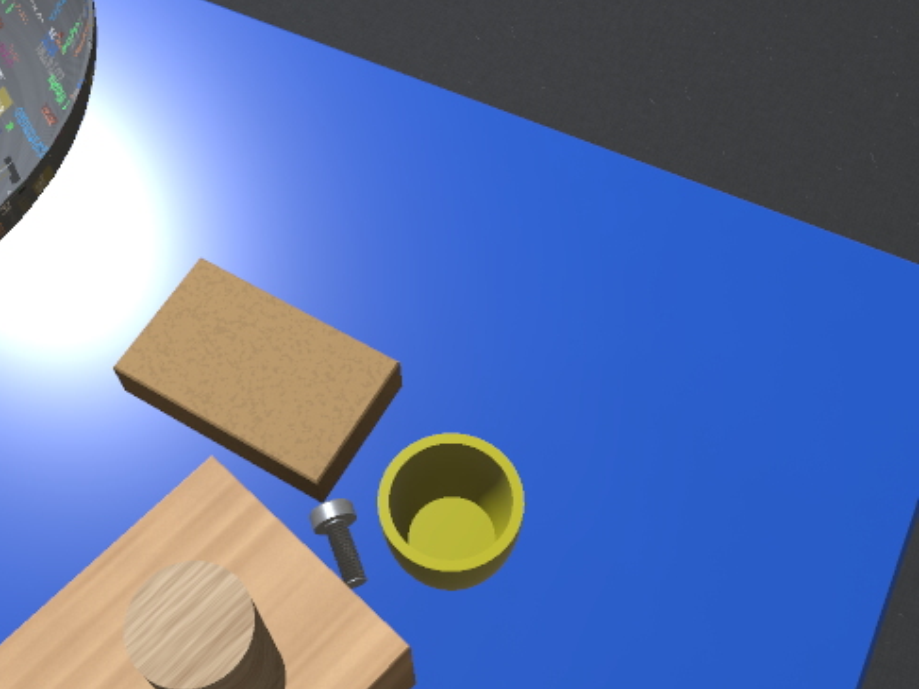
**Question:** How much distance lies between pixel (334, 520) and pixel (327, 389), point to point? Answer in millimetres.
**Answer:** 45

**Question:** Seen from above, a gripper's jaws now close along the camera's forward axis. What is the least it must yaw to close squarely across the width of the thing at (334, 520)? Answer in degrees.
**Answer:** 69

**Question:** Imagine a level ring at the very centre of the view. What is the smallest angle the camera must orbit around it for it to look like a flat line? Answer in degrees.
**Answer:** 62

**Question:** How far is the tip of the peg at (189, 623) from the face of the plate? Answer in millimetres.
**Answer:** 61

